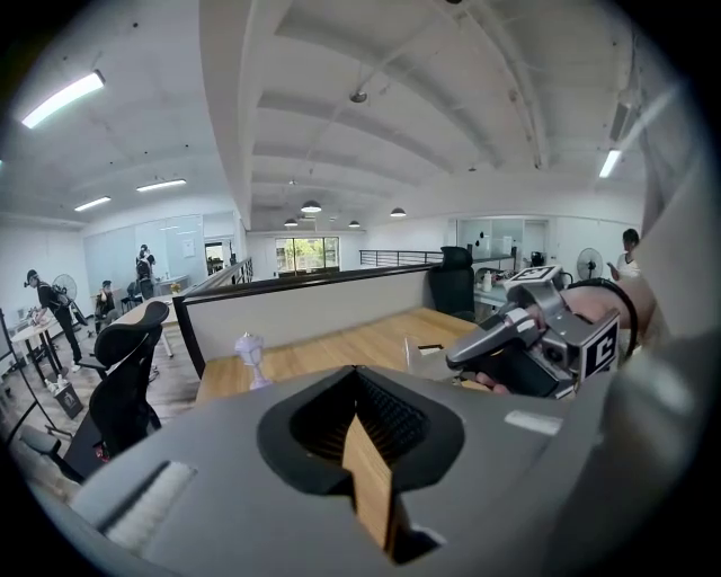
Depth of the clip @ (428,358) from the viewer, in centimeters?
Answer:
20 cm
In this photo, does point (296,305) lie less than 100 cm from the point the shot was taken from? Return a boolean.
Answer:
True
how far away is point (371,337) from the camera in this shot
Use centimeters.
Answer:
74 cm
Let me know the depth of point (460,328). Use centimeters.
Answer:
78 cm
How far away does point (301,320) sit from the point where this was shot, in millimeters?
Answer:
710 mm
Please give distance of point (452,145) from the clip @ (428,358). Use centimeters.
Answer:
527 cm
